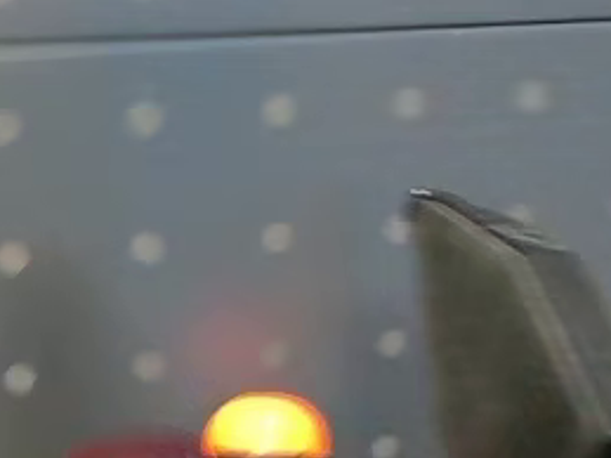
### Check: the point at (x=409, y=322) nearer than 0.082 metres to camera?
no

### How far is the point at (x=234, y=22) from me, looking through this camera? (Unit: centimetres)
15.7 centimetres

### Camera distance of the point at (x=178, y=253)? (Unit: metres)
0.170 metres

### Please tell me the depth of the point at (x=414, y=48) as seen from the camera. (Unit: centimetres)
16.8 centimetres

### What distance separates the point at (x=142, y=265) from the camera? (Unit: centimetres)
16.9 centimetres

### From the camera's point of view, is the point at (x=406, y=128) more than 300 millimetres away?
no

